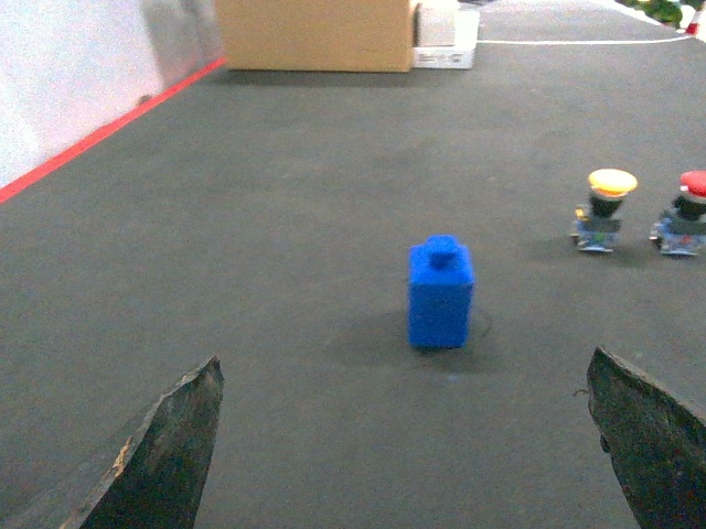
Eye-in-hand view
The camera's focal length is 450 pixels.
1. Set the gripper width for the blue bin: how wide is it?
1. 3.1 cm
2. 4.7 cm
2. 4.7 cm
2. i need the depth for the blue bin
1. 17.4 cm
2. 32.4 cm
2. 32.4 cm
